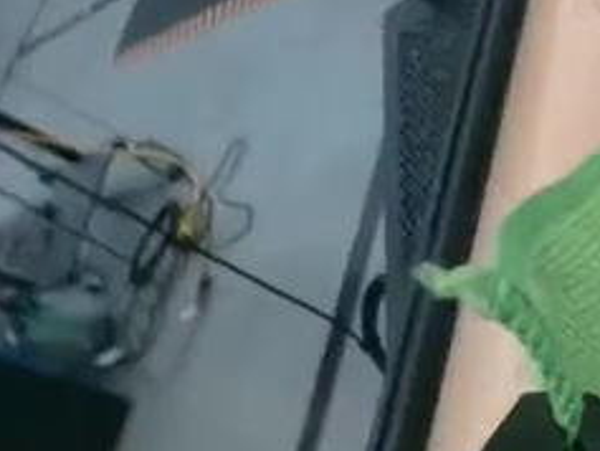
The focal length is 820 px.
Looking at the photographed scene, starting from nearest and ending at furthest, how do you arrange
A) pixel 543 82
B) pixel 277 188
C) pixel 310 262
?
pixel 543 82 → pixel 310 262 → pixel 277 188

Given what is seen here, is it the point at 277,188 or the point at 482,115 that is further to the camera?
the point at 277,188

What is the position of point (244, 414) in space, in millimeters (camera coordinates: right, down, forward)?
(-123, 442, 1966)

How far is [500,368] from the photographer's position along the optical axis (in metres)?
0.357

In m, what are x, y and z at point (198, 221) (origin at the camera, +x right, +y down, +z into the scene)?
(-0.280, -0.007, 2.552)

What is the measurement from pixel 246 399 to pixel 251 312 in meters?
0.241

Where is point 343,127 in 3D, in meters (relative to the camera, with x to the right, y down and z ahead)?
(0.121, -0.252, 2.193)

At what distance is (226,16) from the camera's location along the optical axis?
3.101m

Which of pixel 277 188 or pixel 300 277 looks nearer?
pixel 300 277

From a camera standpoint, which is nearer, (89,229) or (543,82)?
(543,82)

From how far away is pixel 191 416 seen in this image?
7.018 ft

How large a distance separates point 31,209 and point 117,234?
1.643 feet

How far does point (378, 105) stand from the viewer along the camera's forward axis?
2.115 m

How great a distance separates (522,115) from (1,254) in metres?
2.985

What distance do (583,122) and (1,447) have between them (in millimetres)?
2034

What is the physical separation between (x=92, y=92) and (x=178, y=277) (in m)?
1.533

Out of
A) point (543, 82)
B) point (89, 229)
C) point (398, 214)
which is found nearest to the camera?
point (543, 82)

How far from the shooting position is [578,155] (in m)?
0.379

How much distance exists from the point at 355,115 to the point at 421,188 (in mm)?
1268

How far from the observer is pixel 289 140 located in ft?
7.792

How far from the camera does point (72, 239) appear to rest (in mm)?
2941

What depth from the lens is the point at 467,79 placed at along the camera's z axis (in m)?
0.444

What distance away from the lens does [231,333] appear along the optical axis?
7.101ft
